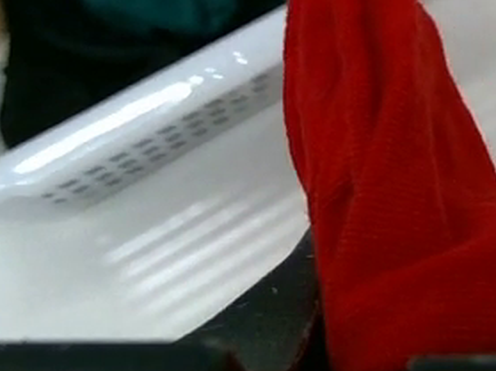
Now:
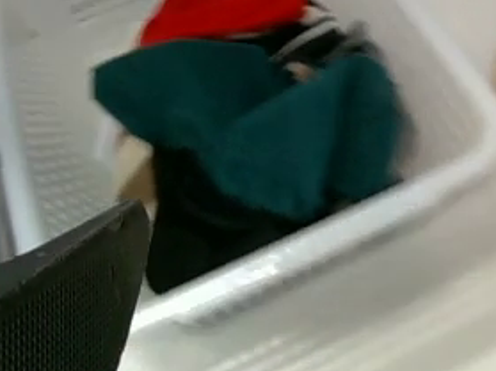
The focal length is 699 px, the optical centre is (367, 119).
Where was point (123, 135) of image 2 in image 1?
out of view
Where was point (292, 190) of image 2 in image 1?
out of view
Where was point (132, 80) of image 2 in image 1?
out of view
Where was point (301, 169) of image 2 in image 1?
out of view
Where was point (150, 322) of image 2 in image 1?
out of view
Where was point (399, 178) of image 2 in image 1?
out of view
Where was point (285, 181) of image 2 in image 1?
out of view
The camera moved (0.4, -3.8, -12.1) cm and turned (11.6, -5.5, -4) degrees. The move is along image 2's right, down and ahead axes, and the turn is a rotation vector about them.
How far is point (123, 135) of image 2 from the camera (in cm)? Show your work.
Match in image 1: out of view, so can't triangulate
Estimated depth ≈ 50.5 cm
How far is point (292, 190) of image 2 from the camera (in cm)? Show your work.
Match in image 1: out of view, so can't triangulate
Estimated depth ≈ 39.2 cm
